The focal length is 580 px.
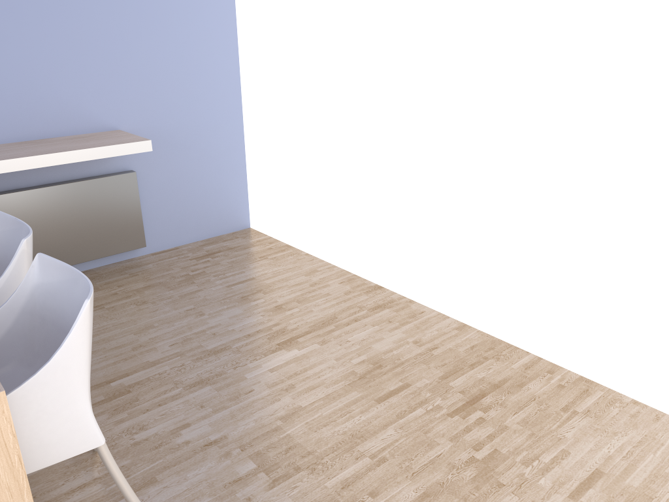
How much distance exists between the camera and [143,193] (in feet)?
12.4

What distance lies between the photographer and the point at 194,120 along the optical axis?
12.7 ft

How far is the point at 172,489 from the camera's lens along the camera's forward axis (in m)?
1.92

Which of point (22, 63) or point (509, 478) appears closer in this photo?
point (509, 478)

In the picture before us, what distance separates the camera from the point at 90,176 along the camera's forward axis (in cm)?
352

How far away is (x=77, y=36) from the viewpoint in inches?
128

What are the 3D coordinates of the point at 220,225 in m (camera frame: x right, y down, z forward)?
(-0.83, -0.18, 4.22)

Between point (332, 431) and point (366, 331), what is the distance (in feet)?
2.55

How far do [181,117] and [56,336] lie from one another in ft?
7.58

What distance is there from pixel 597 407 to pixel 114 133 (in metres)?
2.92

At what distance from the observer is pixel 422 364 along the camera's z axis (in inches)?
103

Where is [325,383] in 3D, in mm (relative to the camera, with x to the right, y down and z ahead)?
(-38, 567, 2483)

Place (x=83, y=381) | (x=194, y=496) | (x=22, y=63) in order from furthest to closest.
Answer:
(x=22, y=63) > (x=194, y=496) > (x=83, y=381)

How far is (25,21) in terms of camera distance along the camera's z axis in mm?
3079

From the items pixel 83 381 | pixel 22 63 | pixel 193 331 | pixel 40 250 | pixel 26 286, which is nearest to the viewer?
pixel 83 381

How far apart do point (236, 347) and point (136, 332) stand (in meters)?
0.55

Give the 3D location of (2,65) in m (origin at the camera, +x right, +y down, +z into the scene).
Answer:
(-1.76, -0.98, 3.06)

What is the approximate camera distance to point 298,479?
1961 millimetres

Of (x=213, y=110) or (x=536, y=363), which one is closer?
(x=536, y=363)

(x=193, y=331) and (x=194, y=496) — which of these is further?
(x=193, y=331)

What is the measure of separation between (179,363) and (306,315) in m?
0.72

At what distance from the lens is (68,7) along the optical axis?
3.19 m

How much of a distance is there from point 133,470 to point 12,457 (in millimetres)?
790
